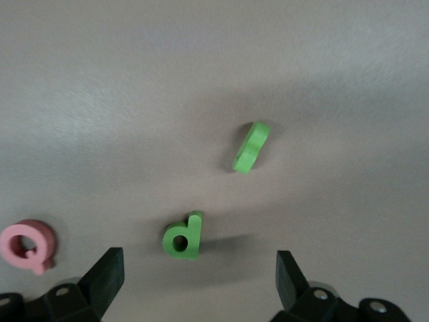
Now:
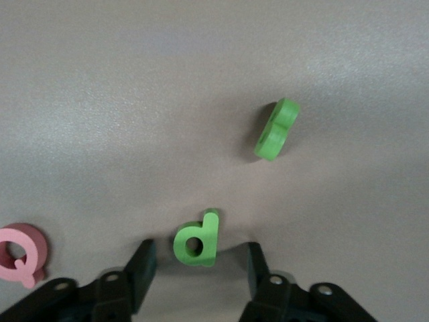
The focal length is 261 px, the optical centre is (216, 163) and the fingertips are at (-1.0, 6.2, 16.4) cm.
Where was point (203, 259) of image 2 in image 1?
[188, 254]
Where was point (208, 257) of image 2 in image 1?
[192, 253]
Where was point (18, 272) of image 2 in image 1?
[29, 261]
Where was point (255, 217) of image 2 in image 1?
[233, 219]
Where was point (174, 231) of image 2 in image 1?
[164, 229]
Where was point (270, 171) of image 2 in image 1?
[246, 180]
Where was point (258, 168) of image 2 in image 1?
[236, 177]
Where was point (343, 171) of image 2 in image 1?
[310, 181]
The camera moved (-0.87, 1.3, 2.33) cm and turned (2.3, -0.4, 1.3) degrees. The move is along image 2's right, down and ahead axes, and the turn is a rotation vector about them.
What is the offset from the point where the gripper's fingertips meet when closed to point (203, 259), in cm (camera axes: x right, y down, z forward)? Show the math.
In image 1: (188, 254)
Lens distortion: small
Corrected for the turn = (188, 254) rotated by (-2.3, 0.4, -1.3) degrees = (192, 266)
Parallax in x = 192 - 203 = -11 px
Pixels from centre = 192 - 216 = -24 px
Depth = (focal length * move right - pixels from centre * move ahead) / parallax = (261 * (-0.87) - (-24) * 2.33) / (-11) = (-227.07 - (-55.92)) / (-11) = -171.15 / (-11) = 15.6 cm
Right of the camera = (x - centre x) * depth / focal length = (203 - 216) * 15.6 / 261 = -0.8 cm
Down from the camera = (y - centre y) * depth / focal length = (259 - 163) * 15.6 / 261 = 5.7 cm
From the fingertips = (right, down, depth) - fingertips = (-0.8, 5.7, 15.6) - (-1.0, 6.2, 16.4) = (0.2, -0.5, -0.8) cm
Between the fingers? yes
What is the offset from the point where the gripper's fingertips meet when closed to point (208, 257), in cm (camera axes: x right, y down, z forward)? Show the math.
In image 1: (192, 253)
Lens distortion: small
Corrected for the turn = (192, 253) rotated by (-2.3, 0.4, -1.3) degrees = (196, 265)
Parallax in x = 196 - 208 = -12 px
Pixels from centre = 196 - 216 = -20 px
Depth = (focal length * move right - pixels from centre * move ahead) / parallax = (261 * (-0.87) - (-20) * 2.33) / (-12) = (-227.07 - (-46.6)) / (-12) = -180.47 / (-12) = 15.0 cm
Right of the camera = (x - centre x) * depth / focal length = (208 - 216) * 15.0 / 261 = -0.5 cm
Down from the camera = (y - centre y) * depth / focal length = (257 - 163) * 15.0 / 261 = 5.4 cm
From the fingertips = (right, down, depth) - fingertips = (-0.5, 5.4, 15.0) - (-1.0, 6.2, 16.4) = (0.5, -0.8, -1.4) cm
Between the fingers? yes
